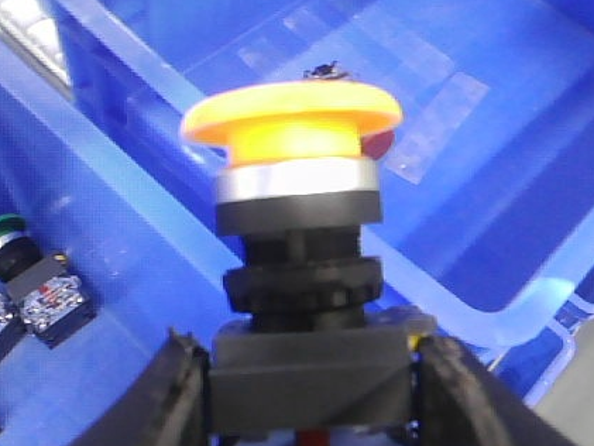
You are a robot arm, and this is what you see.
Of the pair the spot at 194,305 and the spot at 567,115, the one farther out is the spot at 567,115.
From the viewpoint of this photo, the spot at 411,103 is 550 millimetres away.
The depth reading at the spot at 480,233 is 494 millimetres.
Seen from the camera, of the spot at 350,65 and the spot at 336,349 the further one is the spot at 350,65.
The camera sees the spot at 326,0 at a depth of 584 millimetres.
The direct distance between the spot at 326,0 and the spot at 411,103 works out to 117 millimetres.
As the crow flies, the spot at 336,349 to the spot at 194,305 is 201 millimetres.
